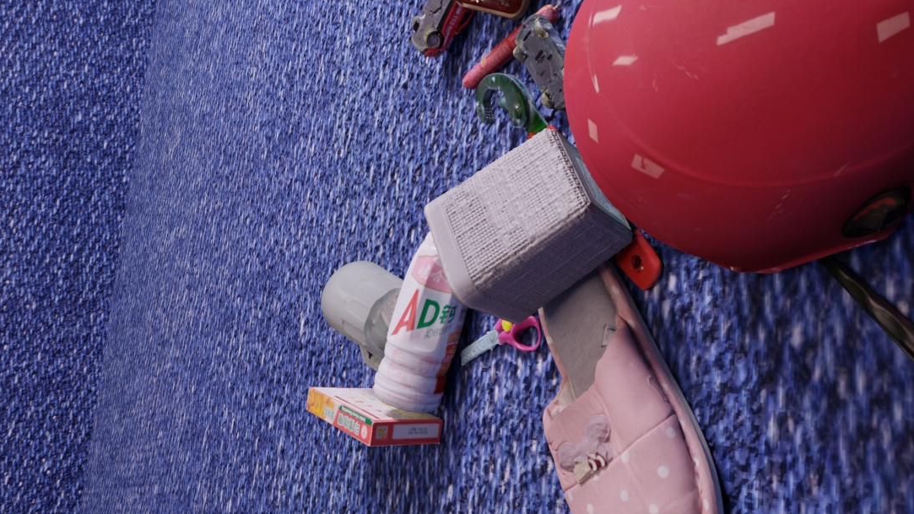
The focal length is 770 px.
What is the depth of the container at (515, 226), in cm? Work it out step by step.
Opposite edges: (448, 282), (593, 180)
Real size ≈ 12.9 cm
Size in the image = √((593 − 448)² + (282 − 180)²) = 177 px
Distance from the camera = focal length × real size ÷ size in the image = 770 × 12.9 ÷ 177 = 56.1 cm
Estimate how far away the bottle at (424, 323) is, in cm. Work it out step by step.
Opposite edges: (431, 235), (387, 404)
Real size ≈ 16.7 cm
Size in the image = √((431 − 387)² + (404 − 235)²) = 175 px
Distance from the camera = focal length × real size ÷ size in the image = 770 × 16.7 ÷ 175 = 73.5 cm
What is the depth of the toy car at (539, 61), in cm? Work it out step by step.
Opposite edges: (517, 32), (564, 107)
Real size ≈ 7.7 cm
Size in the image = √((564 − 517)² + (107 − 32)²) = 89 px
Distance from the camera = focal length × real size ÷ size in the image = 770 × 7.7 ÷ 89 = 66.6 cm
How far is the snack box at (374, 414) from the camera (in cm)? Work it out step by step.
Opposite edges: (309, 388), (439, 442)
Real size ≈ 14.3 cm
Size in the image = √((439 − 309)² + (442 − 388)²) = 141 px
Distance from the camera = focal length × real size ÷ size in the image = 770 × 14.3 ÷ 141 = 78.1 cm
